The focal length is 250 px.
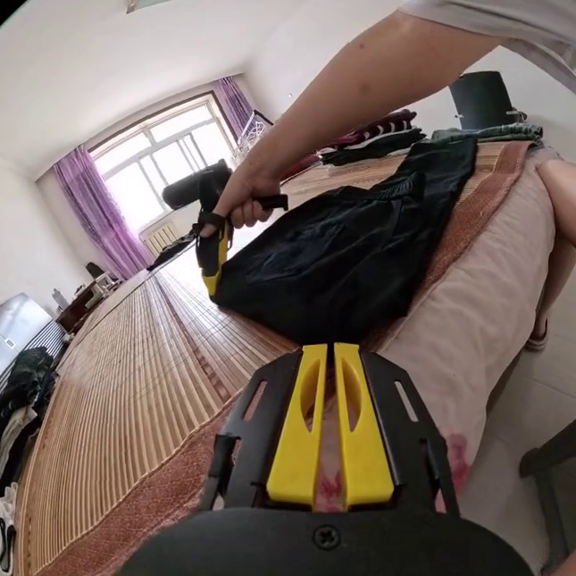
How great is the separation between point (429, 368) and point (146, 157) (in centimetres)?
654.2

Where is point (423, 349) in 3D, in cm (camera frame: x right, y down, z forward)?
(16.6, 7.1, 27.2)

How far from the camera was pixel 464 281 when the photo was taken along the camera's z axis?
32.1 centimetres

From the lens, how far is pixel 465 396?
255 mm

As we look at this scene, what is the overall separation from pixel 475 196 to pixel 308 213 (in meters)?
0.43

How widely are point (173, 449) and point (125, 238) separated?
5.78 m

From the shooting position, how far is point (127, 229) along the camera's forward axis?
481.4 cm

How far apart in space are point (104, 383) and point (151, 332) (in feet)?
0.69

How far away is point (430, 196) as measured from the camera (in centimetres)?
56.4

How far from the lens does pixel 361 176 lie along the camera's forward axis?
1147 mm

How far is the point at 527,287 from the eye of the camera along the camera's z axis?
34.9cm

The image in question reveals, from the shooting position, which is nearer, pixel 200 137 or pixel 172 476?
pixel 172 476

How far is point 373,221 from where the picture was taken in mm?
485

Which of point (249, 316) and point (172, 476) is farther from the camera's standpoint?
point (249, 316)

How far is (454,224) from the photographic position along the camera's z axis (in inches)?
17.29

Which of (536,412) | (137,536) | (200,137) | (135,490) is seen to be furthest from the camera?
(200,137)

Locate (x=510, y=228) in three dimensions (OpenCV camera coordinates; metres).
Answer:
(0.451, -0.155, 0.396)

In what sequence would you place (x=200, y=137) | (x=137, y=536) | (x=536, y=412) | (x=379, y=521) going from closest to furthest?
(x=379, y=521)
(x=137, y=536)
(x=536, y=412)
(x=200, y=137)

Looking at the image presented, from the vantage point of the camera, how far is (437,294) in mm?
312

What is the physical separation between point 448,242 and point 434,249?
37 millimetres

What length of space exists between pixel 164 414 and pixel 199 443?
12.7cm

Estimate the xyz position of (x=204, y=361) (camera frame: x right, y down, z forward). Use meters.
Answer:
(-0.152, 0.123, 0.425)

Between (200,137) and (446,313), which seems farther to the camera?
(200,137)
